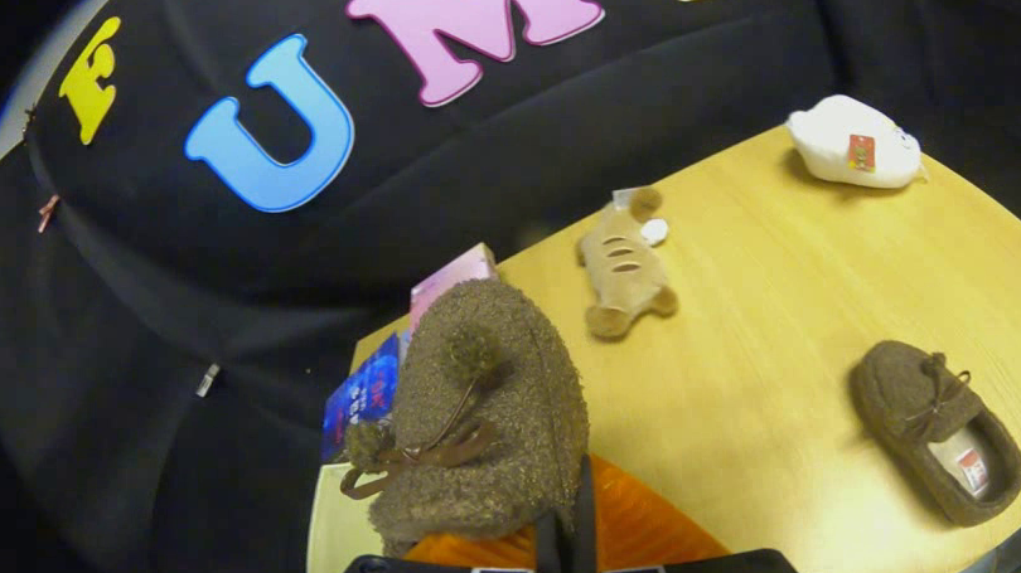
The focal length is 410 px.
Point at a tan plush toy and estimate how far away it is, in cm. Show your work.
Pixel: (624, 265)
Edge pixels: (585, 270), (659, 259)
Apparent size = sqrt((659 - 585)^2 + (270 - 259)^2) = 75 px
True size: about 10.1 cm
Depth = focal length * true size / apparent size = 410 * 10.1 / 75 = 55.2 cm
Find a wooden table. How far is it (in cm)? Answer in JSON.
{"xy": [763, 377], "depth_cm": 38.2}
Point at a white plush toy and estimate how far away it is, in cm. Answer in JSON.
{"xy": [855, 144], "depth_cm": 38.3}
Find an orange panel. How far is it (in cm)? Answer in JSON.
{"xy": [651, 534], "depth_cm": 8.5}
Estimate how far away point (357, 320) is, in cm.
89.9
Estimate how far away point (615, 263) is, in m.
0.52
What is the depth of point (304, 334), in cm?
87.2
